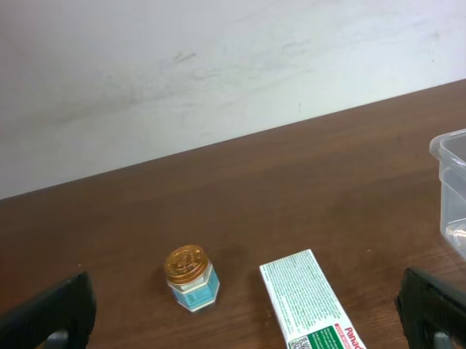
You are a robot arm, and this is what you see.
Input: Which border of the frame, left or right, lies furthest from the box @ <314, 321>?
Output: left
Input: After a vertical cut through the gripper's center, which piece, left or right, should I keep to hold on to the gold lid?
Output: left
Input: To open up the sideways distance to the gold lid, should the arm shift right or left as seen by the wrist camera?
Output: right
